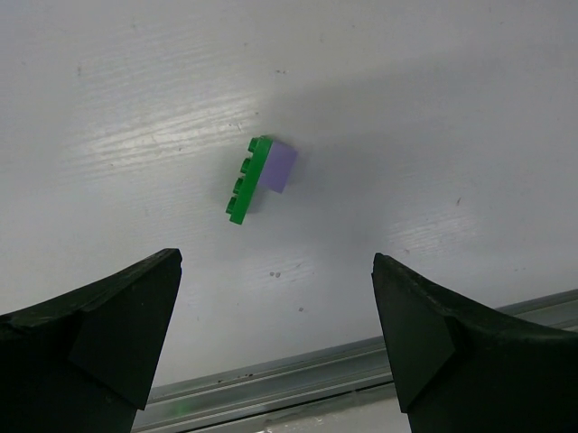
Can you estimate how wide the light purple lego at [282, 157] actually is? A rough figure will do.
2 cm
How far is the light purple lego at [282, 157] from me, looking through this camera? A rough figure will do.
25 cm
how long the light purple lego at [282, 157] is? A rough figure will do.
3 cm
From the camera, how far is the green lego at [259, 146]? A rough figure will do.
24 cm
